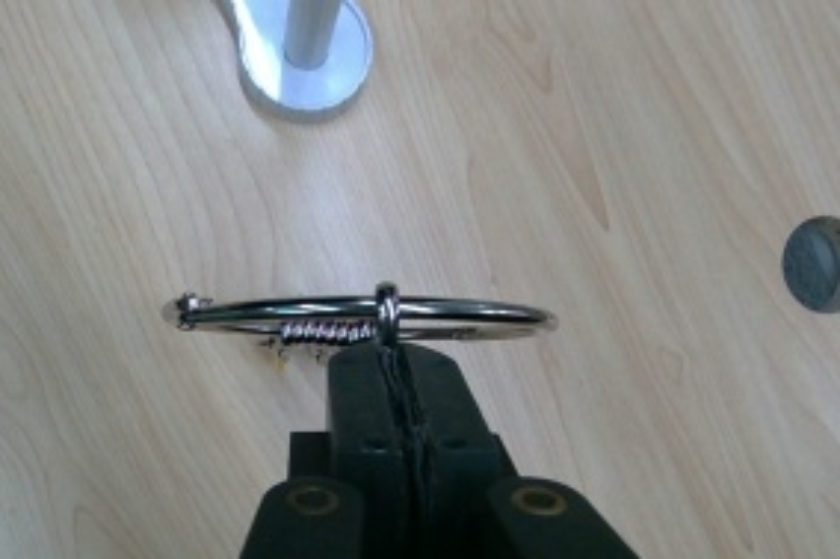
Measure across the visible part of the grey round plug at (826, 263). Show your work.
Actual span ≈ 4.8 cm
Endpoints: (826, 217), (826, 312)
Span in pixels = 312 - 217 = 95 px
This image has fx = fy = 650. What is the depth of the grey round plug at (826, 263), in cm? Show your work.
Distance from the camera = focal length * actual span / span in pixels = 650 * 4.8 / 95 = 32.8 cm
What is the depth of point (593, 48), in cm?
30.5
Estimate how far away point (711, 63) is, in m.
0.313
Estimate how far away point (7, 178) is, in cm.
27.1
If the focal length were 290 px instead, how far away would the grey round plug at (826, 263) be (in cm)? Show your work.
Distance from the camera = focal length * actual span / span in pixels = 290 * 4.8 / 95 = 14.7 cm
